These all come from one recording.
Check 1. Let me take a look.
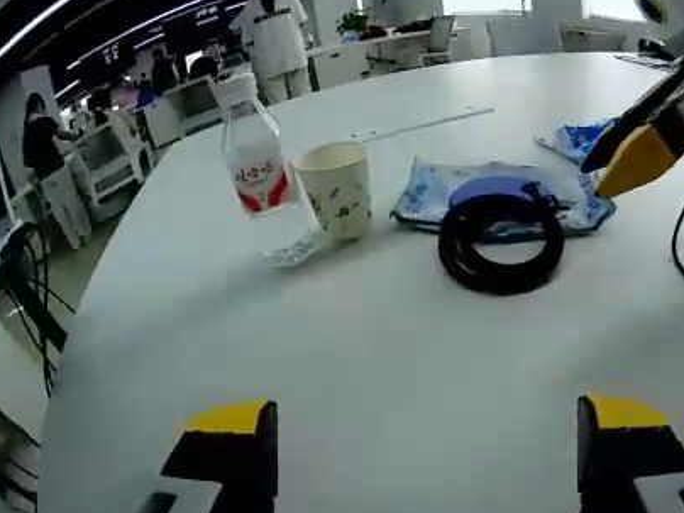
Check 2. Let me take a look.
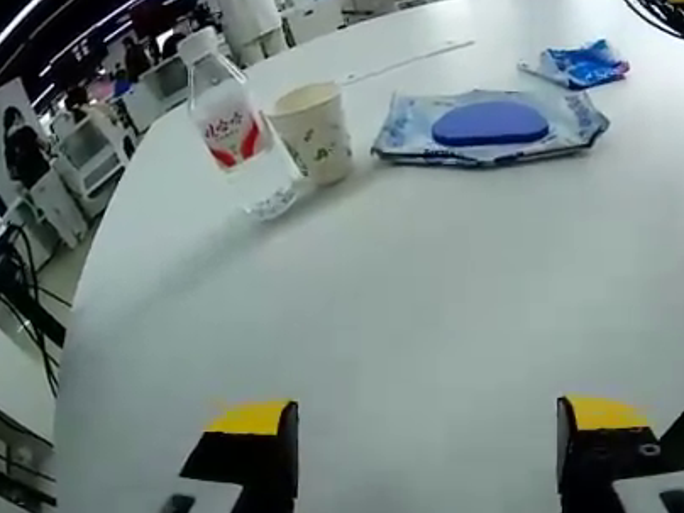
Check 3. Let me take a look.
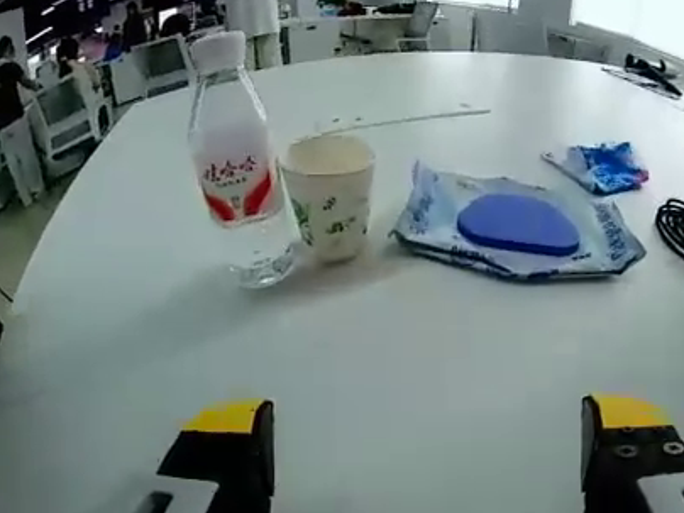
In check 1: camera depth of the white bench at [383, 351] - 23.6 centimeters.
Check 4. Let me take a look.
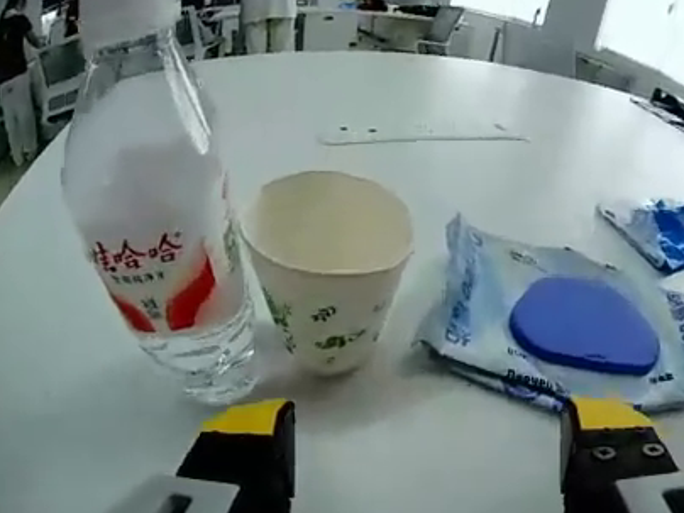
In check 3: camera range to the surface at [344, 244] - 26.9 centimeters.
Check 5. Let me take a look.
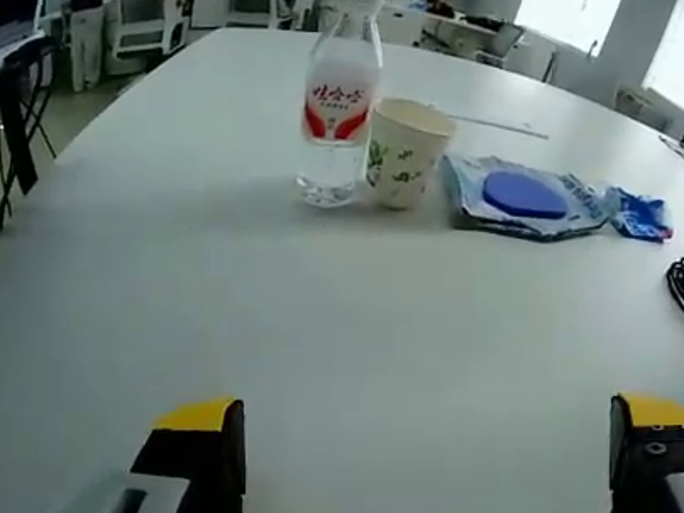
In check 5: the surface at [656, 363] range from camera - 20.2 centimeters.
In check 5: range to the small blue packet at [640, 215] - 36.6 centimeters.
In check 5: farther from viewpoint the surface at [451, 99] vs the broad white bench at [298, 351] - The surface at [451, 99].
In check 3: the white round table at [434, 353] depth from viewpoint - 21.1 centimeters.
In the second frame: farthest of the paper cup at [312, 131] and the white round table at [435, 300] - The paper cup.
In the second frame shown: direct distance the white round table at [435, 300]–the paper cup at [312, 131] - 17.1 centimeters.
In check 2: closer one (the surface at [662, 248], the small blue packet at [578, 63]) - The surface at [662, 248].
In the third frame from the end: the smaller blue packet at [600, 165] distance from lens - 35.5 centimeters.
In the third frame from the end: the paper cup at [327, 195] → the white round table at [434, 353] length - 12.3 centimeters.
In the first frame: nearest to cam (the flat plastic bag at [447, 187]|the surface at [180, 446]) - The surface at [180, 446].
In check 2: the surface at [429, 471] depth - 14.3 centimeters.
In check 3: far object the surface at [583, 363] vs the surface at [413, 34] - The surface at [413, 34].
